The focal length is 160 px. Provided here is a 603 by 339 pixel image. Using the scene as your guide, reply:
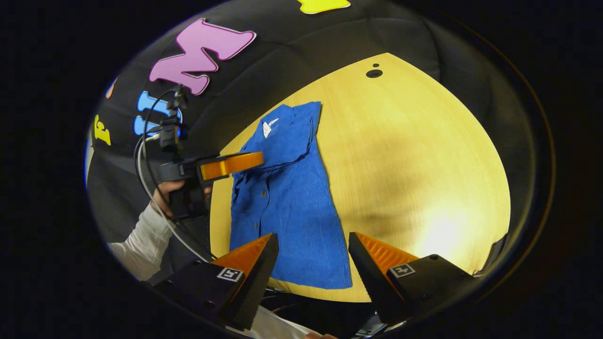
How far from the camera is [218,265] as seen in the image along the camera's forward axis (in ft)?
0.22

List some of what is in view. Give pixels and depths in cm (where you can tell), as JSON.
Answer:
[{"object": "cable", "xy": [140, 171]}, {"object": "blue buttoned shirt", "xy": [287, 197], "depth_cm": 36.2}, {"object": "yellow wooden table", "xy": [414, 155], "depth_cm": 21.1}, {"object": "white sleeve", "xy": [137, 245]}]

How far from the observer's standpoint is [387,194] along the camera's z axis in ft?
0.74

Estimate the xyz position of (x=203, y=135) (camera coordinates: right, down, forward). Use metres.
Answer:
(-0.539, -0.234, 0.666)

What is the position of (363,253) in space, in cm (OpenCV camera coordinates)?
(4.6, 6.9, 9.3)

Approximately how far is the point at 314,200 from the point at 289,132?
0.26 m

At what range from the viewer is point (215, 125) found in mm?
622

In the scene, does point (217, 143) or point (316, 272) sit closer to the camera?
point (316, 272)

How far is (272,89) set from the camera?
490 millimetres

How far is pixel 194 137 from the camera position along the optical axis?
65.2 cm

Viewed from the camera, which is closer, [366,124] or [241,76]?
[366,124]

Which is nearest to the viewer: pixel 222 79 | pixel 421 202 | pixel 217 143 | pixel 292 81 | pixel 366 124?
pixel 421 202

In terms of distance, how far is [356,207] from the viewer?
0.25 m

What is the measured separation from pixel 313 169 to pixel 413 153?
0.21 m

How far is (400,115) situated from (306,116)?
0.26m

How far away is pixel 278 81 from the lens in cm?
45.2

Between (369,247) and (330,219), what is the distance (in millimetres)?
178

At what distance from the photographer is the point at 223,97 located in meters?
0.46
